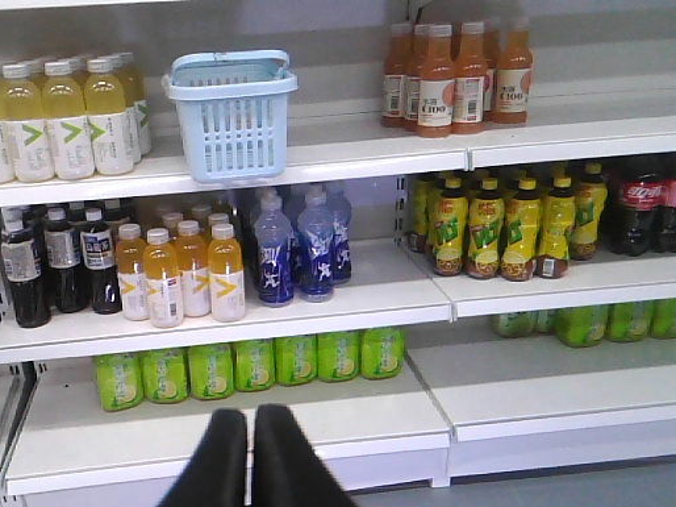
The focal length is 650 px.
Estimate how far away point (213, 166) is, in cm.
102.0
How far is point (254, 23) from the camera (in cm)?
134.5
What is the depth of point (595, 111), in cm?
135.7
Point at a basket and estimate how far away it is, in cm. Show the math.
Location: (233, 115)
Endpoints: (229, 53), (235, 180)
Apparent size = √((235 − 229)² + (180 − 53)²) = 127 px
Physical size ≈ 19.1 cm
Depth = focal length × physical size / apparent size = 650 × 19.1 / 127 = 97.8 cm
